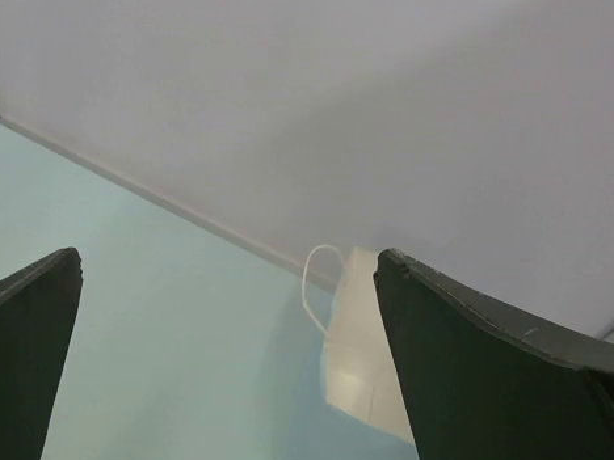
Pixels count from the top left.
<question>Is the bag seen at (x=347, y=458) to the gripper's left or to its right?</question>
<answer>Right</answer>
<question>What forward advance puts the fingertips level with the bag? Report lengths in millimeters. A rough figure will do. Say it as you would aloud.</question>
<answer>Thirty-six millimetres</answer>
